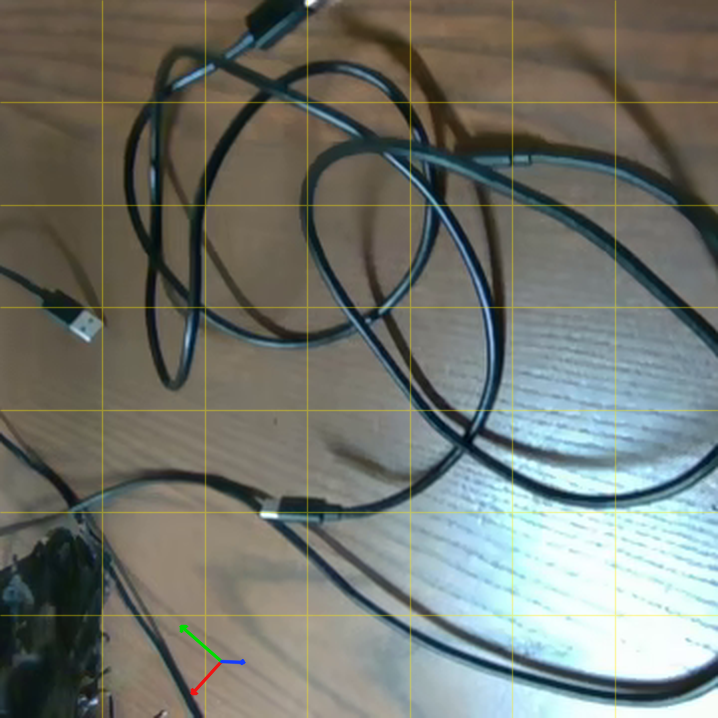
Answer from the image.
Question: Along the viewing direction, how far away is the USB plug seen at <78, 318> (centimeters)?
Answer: 33.6cm

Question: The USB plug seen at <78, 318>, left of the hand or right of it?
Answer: left

